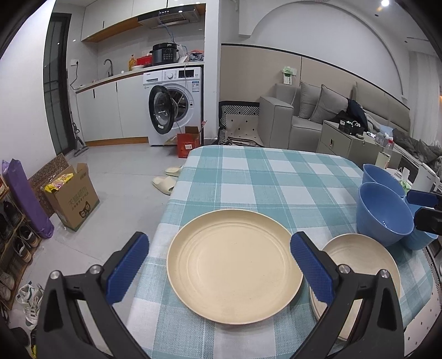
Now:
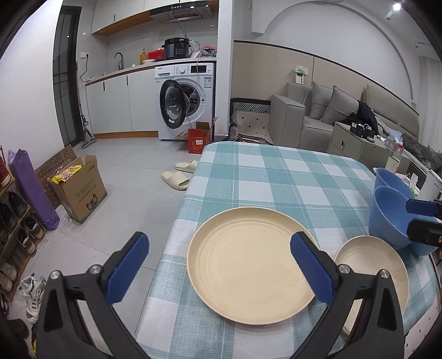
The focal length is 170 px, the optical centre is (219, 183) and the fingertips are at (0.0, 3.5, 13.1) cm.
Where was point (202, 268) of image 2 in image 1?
[182, 270]
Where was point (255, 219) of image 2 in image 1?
[236, 221]
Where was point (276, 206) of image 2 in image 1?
[258, 207]
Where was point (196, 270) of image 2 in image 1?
[176, 272]
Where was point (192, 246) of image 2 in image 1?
[172, 248]
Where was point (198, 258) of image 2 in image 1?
[179, 260]
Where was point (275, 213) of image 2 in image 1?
[256, 215]
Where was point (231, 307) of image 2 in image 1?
[211, 307]
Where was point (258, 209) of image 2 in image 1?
[239, 211]
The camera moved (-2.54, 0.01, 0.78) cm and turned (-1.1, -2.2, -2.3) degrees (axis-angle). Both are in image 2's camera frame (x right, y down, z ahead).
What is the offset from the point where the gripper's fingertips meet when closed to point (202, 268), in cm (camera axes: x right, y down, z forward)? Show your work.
In image 1: (182, 270)
Lens distortion: too large to triangulate
Depth by eye ≈ 21.5 cm
Right of the camera ≈ -2.4 cm
Down from the camera ≈ 11.9 cm
Offset = (right, down, depth) - fingertips = (-2.4, 11.9, 21.5) - (0.0, 3.5, 13.1) = (-2.4, 8.4, 8.4) cm
Would the fingertips close on that exact spot? no
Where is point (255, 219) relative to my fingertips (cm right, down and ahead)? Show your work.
In image 1: (236, 221)
Lens distortion: too large to triangulate
Depth by eye ≈ 28.9 cm
Right of the camera ≈ 6.4 cm
Down from the camera ≈ 6.3 cm
Offset = (right, down, depth) - fingertips = (6.4, 6.3, 28.9) - (0.0, 3.5, 13.1) = (6.4, 2.8, 15.8) cm
Would the fingertips close on that exact spot? no
